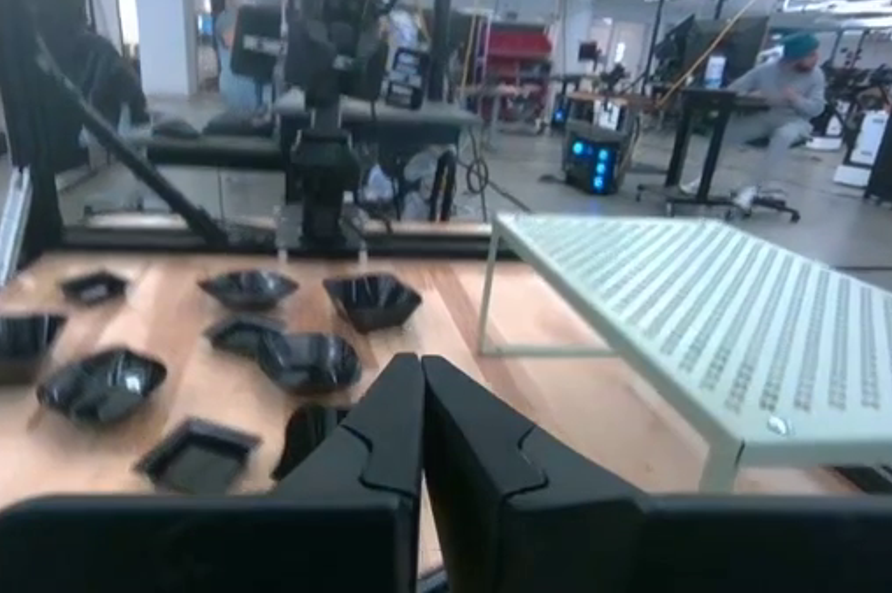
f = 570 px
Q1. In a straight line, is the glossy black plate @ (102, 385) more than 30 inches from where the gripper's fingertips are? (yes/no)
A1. No

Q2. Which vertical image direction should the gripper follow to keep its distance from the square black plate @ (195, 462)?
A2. up

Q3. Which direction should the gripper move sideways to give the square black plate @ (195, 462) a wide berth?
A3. right

